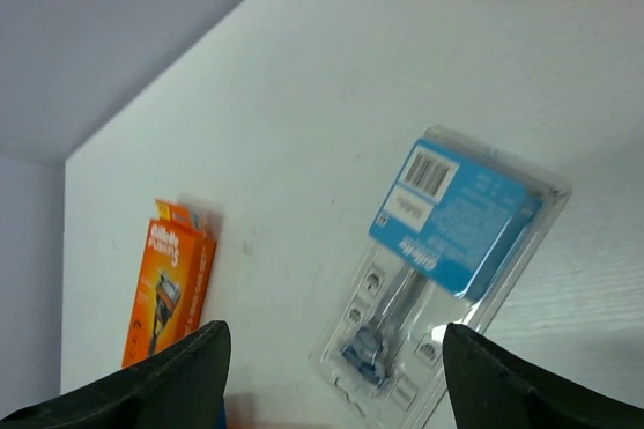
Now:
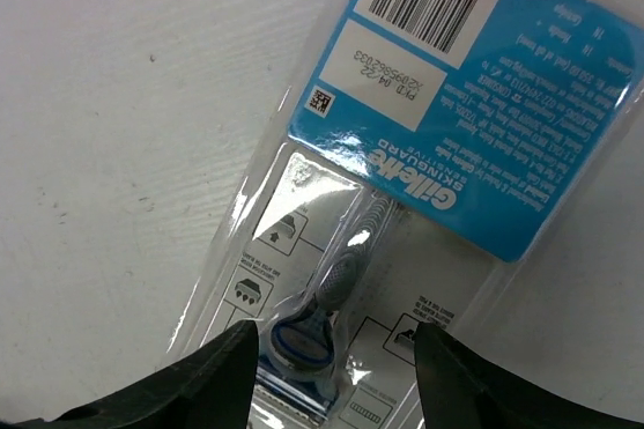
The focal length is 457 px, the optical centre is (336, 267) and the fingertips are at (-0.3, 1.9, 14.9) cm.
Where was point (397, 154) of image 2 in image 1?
[411, 243]
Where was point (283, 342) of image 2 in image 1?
[360, 338]
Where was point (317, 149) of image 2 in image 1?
[380, 242]
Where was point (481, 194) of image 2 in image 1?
[446, 262]
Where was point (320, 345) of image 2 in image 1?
[376, 342]
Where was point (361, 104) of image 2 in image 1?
[398, 220]
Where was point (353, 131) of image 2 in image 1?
[394, 233]
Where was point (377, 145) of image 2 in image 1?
[403, 239]
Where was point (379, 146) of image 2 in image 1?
[404, 239]
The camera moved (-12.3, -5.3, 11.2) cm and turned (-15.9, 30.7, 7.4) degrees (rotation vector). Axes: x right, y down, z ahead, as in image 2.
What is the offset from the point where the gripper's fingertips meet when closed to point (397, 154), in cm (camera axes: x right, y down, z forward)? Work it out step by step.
Same point in image 1: (411, 243)
Lens distortion: small
With the camera's turn undone = (411, 243) rotated by (15.9, -30.7, -7.4) degrees = (139, 108)
Shift in x = 139 - 397 = -258 px
Pixels from centre = 139 - 336 = -197 px
Depth = (focal length * move right - pixels from centre * move ahead) / shift = (457 * (-12.3) - (-197) * 11.2) / (-258) = (-5621.1 - (-2206.4)) / (-258) = -3414.7 / (-258) = 13.2 cm
Right of the camera = (x - centre x) * depth / focal length = (397 - 336) * 13.2 / 457 = 1.8 cm
Down from the camera = (y - centre y) * depth / focal length = (154 - 267) * 13.2 / 457 = -3.3 cm
From the fingertips = (right, down, depth) - fingertips = (1.8, -3.3, 13.2) - (-0.3, 1.9, 14.9) = (2.1, -5.2, -1.7) cm
If I closed now, would that point be between the fingertips? no
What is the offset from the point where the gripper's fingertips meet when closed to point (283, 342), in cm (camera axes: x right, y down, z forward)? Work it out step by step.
Same point in image 1: (360, 338)
Lens distortion: small
With the camera's turn undone = (360, 338) rotated by (15.9, -30.7, -7.4) degrees = (97, 222)
Shift in x = 97 - 283 = -186 px
Pixels from centre = 97 - 336 = -239 px
Depth = (focal length * move right - pixels from centre * move ahead) / shift = (457 * (-12.3) - (-239) * 11.2) / (-186) = (-5621.1 - (-2676.8)) / (-186) = -2944.3 / (-186) = 15.8 cm
Right of the camera = (x - centre x) * depth / focal length = (283 - 336) * 15.8 / 457 = -1.8 cm
Down from the camera = (y - centre y) * depth / focal length = (342 - 267) * 15.8 / 457 = 2.6 cm
From the fingertips = (right, down, depth) - fingertips = (-1.8, 2.6, 15.8) - (-0.3, 1.9, 14.9) = (-1.5, 0.7, 0.9) cm
If I closed now, would that point be between the fingertips? maybe
